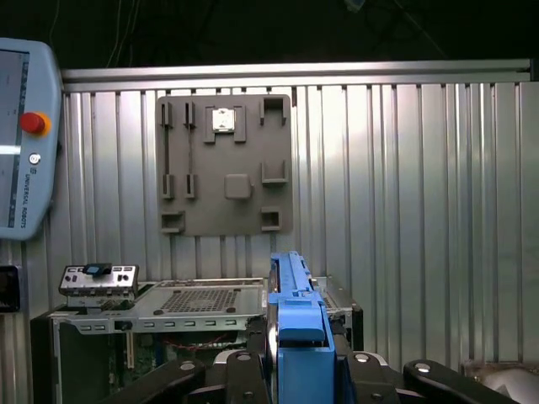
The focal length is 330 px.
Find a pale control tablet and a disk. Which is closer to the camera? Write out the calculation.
Pale control tablet: pixel (24, 144), depth: about 48.5 cm
Disk: pixel (292, 285), depth: about 17.4 cm
Depths: 17.4 < 48.5
Closer: disk
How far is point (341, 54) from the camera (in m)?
1.348
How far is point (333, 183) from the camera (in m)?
0.529
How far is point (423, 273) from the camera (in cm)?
53.3
